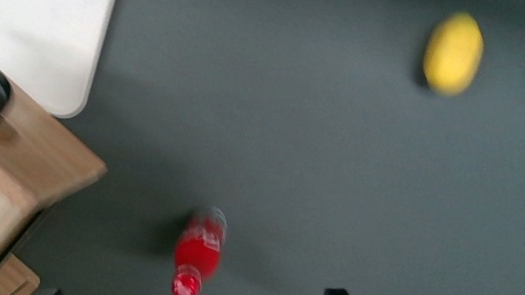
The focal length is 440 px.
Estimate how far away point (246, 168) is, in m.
0.609
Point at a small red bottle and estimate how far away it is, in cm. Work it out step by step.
Location: (205, 234)
Endpoints: (176, 249), (218, 260)
Size in the image = √((218 − 176)² + (260 − 249)²) = 43 px
Real size ≈ 5.0 cm
Depth = focal length × real size ÷ size in the image = 440 × 5.0 ÷ 43 = 51.2 cm
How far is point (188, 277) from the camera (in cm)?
44.9
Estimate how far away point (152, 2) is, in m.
0.584
